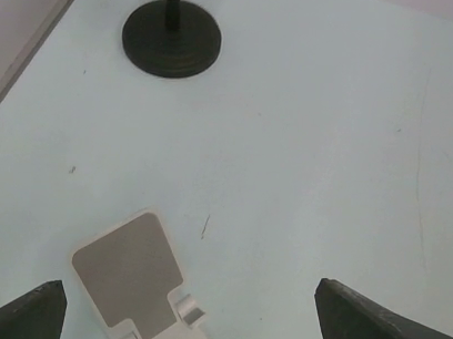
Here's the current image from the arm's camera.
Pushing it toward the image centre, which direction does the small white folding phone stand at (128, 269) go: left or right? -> Right.
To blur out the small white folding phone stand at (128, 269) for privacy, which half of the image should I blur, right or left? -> Left.
